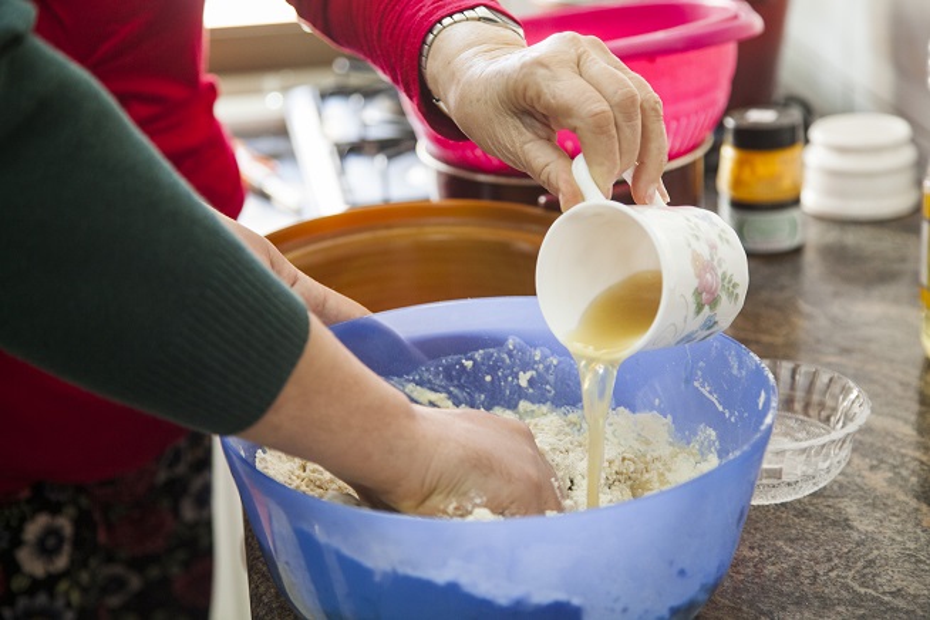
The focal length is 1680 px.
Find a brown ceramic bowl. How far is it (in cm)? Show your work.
Position in the image: (421, 250)
Edge pixels: (285, 253), (538, 248)
Span in the image = √((538 − 285)² + (253 − 248)²) = 253 px
True span ≈ 15.3 cm
Depth = focal length × true span / span in the image = 1680 × 15.3 / 253 = 101.6 cm
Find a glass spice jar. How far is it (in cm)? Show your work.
Position in the image: (762, 177)
Edge pixels: (760, 107), (765, 252)
Span in the image = √((765 − 760)² + (252 − 107)²) = 145 px
True span ≈ 9.7 cm
Depth = focal length × true span / span in the image = 1680 × 9.7 / 145 = 112.4 cm
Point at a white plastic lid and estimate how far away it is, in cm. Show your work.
Position in the image: (859, 131)
Edge pixels: (808, 131), (912, 131)
Span in the image = 912 − 808 = 104 px
True span ≈ 7.3 cm
Depth = focal length × true span / span in the image = 1680 × 7.3 / 104 = 117.9 cm
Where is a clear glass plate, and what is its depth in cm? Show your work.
Position in the image: (809, 430)
Edge pixels: (779, 502), (831, 370)
Span in the image = √((831 − 779)² + (502 − 370)²) = 142 px
True span ≈ 7.5 cm
Depth = focal length × true span / span in the image = 1680 × 7.5 / 142 = 88.7 cm
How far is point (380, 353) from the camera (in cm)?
90.3
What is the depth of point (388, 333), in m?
0.905
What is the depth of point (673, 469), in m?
0.849
